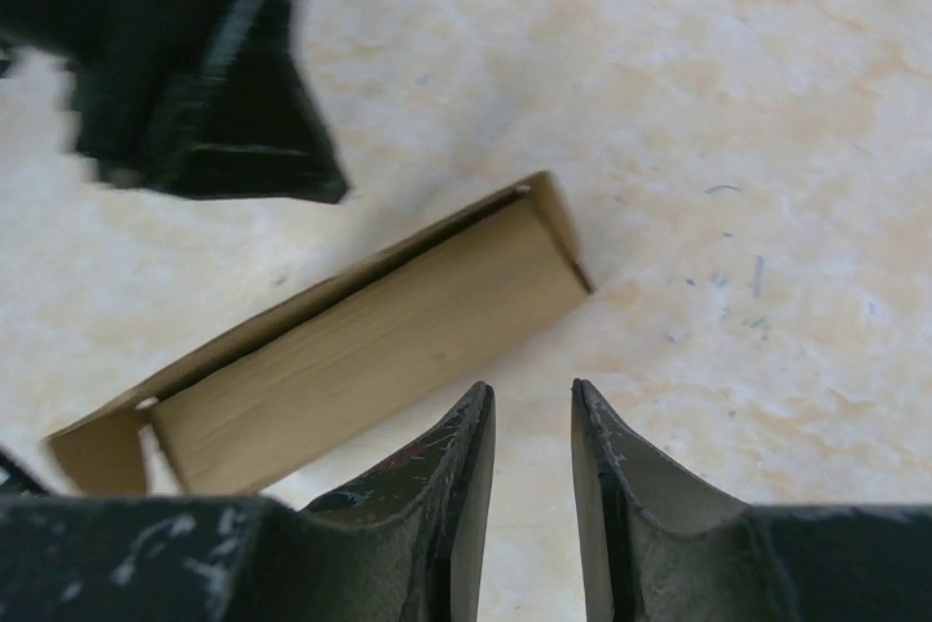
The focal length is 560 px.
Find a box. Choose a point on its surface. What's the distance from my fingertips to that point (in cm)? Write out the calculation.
Where the fingertips would meet: pixel (533, 392), depth ≈ 14.9 cm
Box: pixel (335, 359), depth ≈ 22.0 cm
Forward = object depth - fingertip depth = 22.0 - 14.9 = 7.1 cm
Right of the fingertips ≈ -8.0 cm
Down from the fingertips ≈ -0.3 cm
Distance = √(forward² + right² + down²) = √(7.1² + (-8.0)² + (-0.3)²) = 10.7 cm
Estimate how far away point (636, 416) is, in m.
0.308
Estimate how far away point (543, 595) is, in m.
0.297
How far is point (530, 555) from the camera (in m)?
0.300
